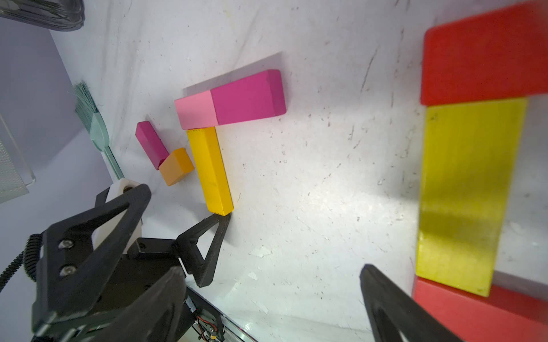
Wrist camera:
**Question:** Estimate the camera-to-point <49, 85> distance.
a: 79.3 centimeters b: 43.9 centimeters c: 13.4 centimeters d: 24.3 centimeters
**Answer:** b

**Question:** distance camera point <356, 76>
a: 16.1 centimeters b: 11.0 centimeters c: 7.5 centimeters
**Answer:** b

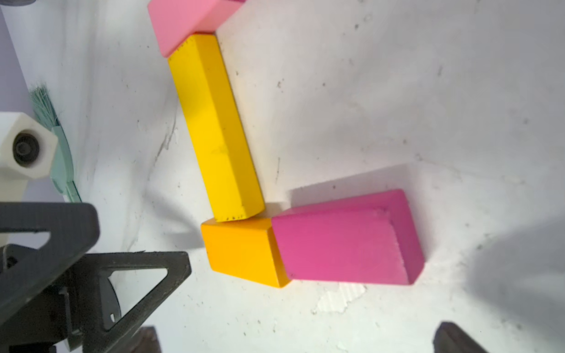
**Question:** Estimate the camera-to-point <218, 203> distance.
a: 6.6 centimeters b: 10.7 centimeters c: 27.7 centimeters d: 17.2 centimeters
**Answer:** d

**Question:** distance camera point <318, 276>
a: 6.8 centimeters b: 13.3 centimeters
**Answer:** b

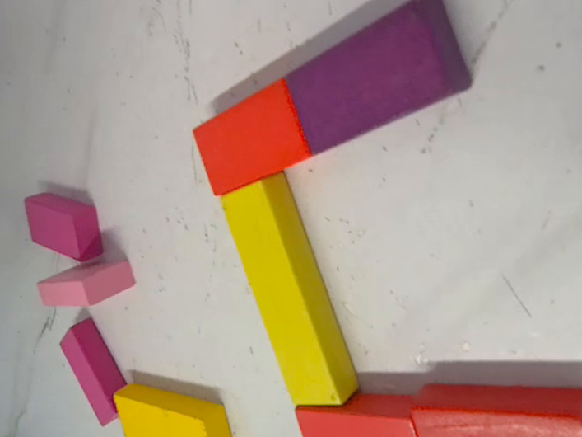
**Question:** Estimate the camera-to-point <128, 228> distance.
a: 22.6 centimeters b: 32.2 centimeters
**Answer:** b

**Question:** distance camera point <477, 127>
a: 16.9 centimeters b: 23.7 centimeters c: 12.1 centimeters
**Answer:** a

